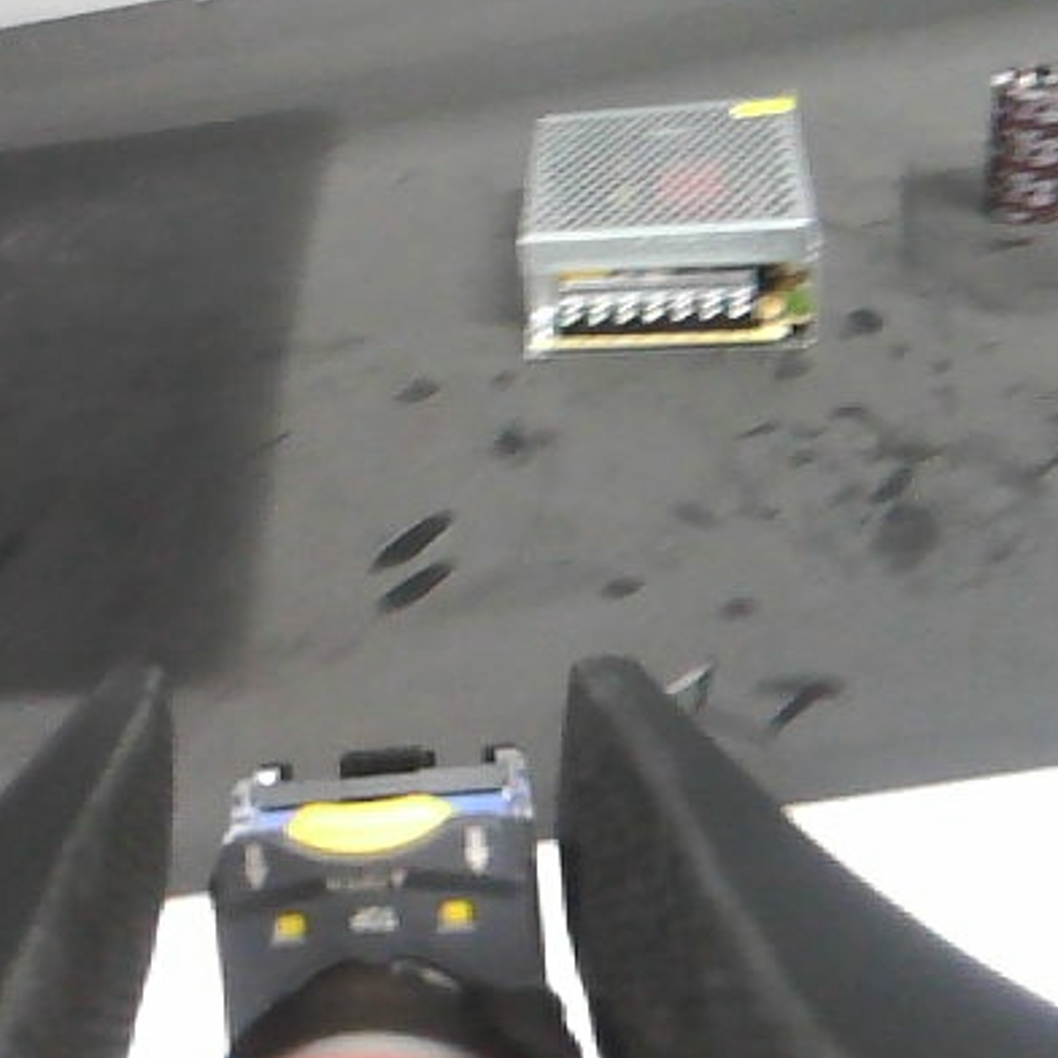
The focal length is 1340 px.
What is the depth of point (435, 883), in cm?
11.1
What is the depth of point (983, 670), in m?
0.334
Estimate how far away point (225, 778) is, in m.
0.346
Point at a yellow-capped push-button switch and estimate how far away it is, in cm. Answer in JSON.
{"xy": [381, 827], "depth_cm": 11.6}
